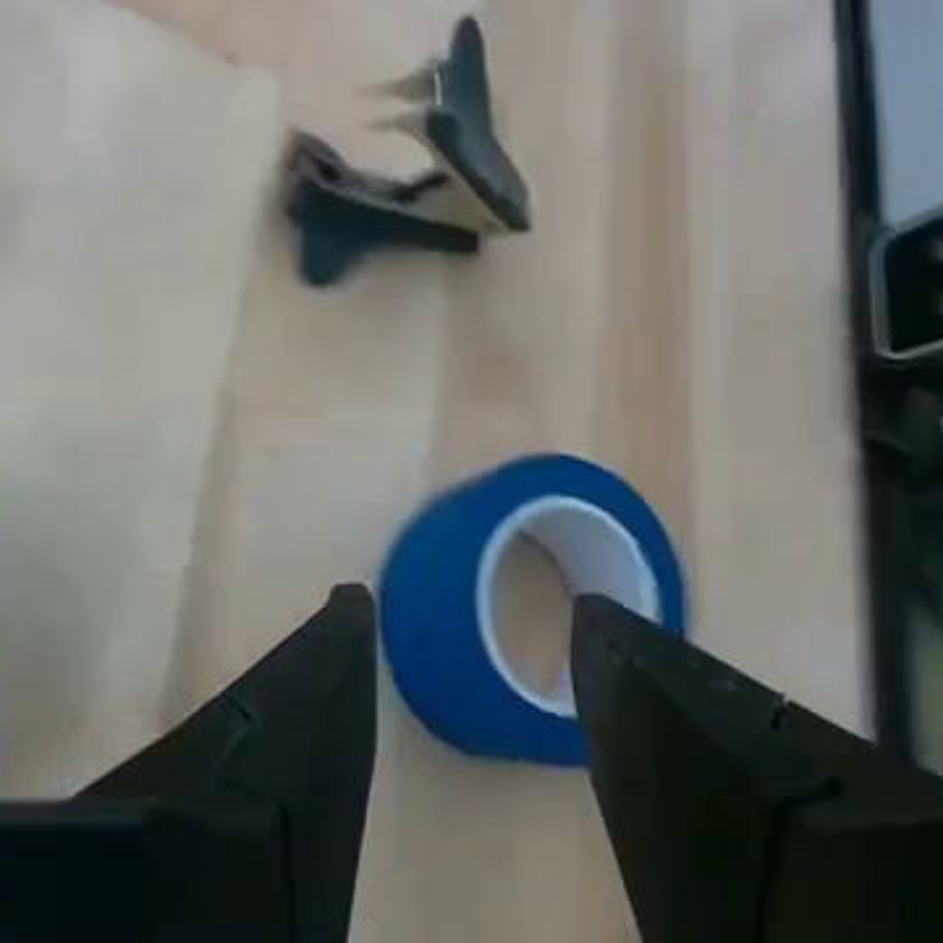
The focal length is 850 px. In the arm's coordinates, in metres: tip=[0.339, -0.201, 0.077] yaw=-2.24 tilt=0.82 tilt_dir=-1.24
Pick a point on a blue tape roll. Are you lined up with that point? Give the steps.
Blue tape roll: at (533, 609)
Spot straight below the gripper: (240, 680)
Error right in the picture ≈ 0.079 m
Error up in the picture ≈ 0.021 m
Picture right, in the arm's axes = (cos(yaw), sin(yaw)) = (cos(-2.24), sin(-2.24)) = (-0.620, -0.784)
Picture up, in the arm's axes = (-sin(yaw), cos(yaw)) = (0.784, -0.620)
Move = error right × picture right + error up × picture up = 0.079 × (-0.620, -0.784) + 0.021 × (0.784, -0.620) = (-0.033, -0.075) m
New position = tip + move = (0.339, -0.201) + (-0.033, -0.075) = (0.306, -0.276) m
Length of the move = √((-0.033)² + (-0.075)²) = 0.082 m
Lined up (within 0.02 m)? 0.082 ≥ 0.02, so no
